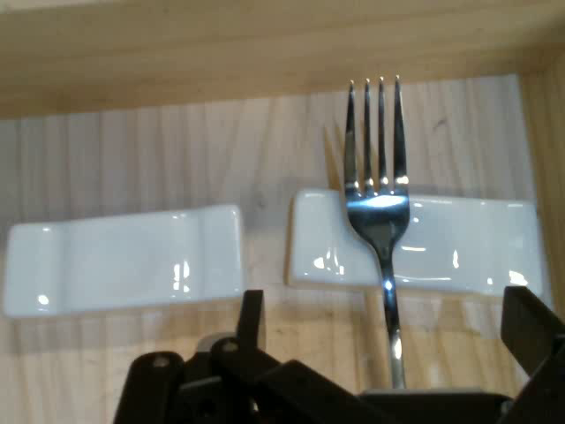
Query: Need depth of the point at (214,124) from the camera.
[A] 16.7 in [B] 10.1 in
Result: B
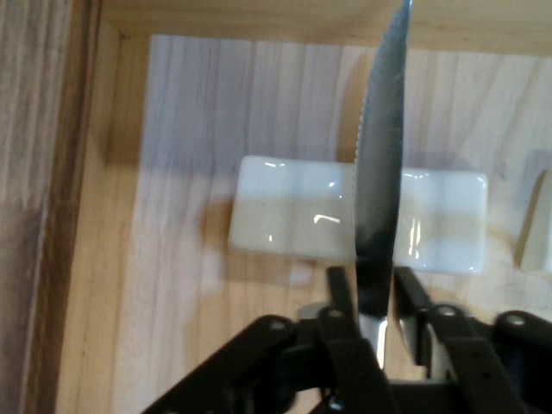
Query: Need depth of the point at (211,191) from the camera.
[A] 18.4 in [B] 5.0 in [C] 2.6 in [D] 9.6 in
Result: D
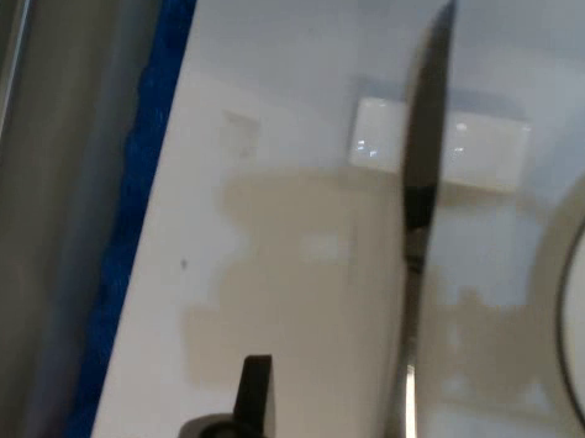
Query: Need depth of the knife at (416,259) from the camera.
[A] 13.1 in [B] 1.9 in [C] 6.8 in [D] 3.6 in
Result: A
